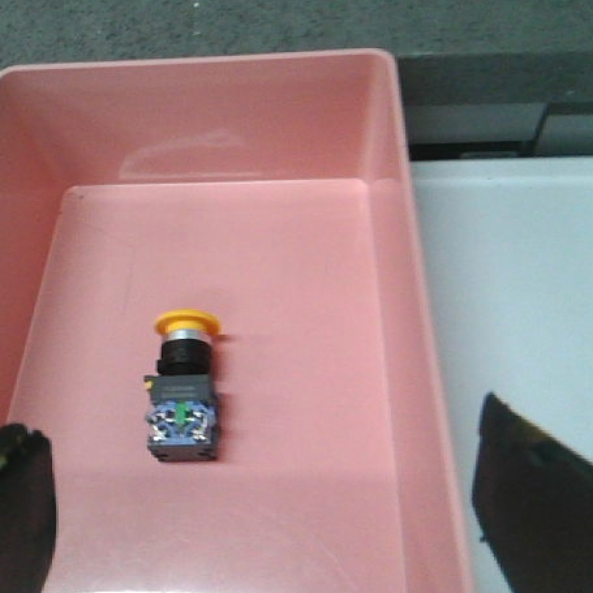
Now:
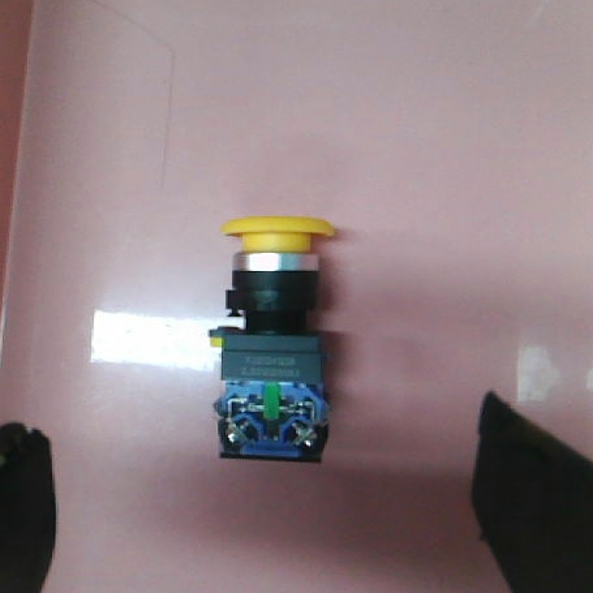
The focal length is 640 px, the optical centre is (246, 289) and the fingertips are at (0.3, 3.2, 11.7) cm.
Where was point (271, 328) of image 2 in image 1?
[181, 372]
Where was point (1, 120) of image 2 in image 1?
[32, 285]
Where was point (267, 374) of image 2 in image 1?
[178, 396]
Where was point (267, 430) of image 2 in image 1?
[177, 431]
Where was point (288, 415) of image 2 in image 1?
[190, 421]
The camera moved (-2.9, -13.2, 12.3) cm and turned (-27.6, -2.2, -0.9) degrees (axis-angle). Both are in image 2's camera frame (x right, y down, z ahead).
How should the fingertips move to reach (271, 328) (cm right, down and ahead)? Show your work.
In image 1: (181, 372)
Lens distortion: small
Without the rotation = (181, 372) rotated by (27.6, 2.2, 0.9) degrees = (204, 53)
Disparity in y = 53 - 328 = -275 px
Pixels from centre = 53 - 289 = -236 px
Depth = (focal length * move down - pixels from centre * move ahead) / disparity = (640 * (-13.2) - (-236) * 12.3) / (-275) = (-8448 - (-2902.8)) / (-275) = -5545.2 / (-275) = 20.2 cm
Right of the camera = (x - centre x) * depth / focal length = (271 - 246) * 20.2 / 640 = 0.8 cm
Down from the camera = (y - centre y) * depth / focal length = (328 - 289) * 20.2 / 640 = 1.2 cm
From the fingertips = (right, down, depth) - fingertips = (0.8, 1.2, 20.2) - (0.3, 3.2, 11.7) = (0.5, -2.0, 8.5) cm
If I closed now, would that point be between the fingertips? no
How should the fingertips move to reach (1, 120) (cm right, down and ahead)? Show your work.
In image 1: (32, 285)
Lens distortion: small
Without the rotation = (32, 285) rotated by (27.6, 2.2, 0.9) degrees = (36, -52)
Disparity in y = -52 - 120 = -172 px
Pixels from centre = -52 - 289 = -341 px
Depth = (focal length * move down - pixels from centre * move ahead) / disparity = (640 * (-13.2) - (-341) * 12.3) / (-172) = (-8448 - (-4194.3)) / (-172) = -4253.7 / (-172) = 24.7 cm
Right of the camera = (x - centre x) * depth / focal length = (1 - 246) * 24.7 / 640 = -9.5 cm
Down from the camera = (y - centre y) * depth / focal length = (120 - 289) * 24.7 / 640 = -6.5 cm
From the fingertips = (right, down, depth) - fingertips = (-9.5, -6.5, 24.7) - (0.3, 3.2, 11.7) = (-9.8, -9.7, 13.0) cm
If I closed now, would that point be between the fingertips? no
